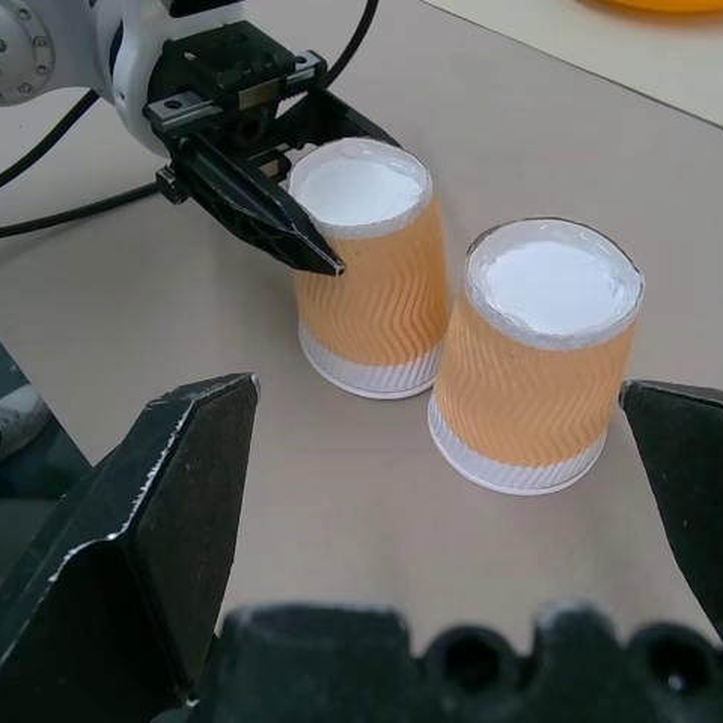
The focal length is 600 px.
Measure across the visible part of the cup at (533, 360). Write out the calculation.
Actual size ~ 10.2 cm
Endpoints: (501, 490), (568, 222)
Size in pixels = sqrt((568 - 501)**2 + (490 - 222)**2) = 276 px
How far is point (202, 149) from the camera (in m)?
0.214
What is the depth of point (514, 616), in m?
0.201
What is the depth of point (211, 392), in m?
0.082
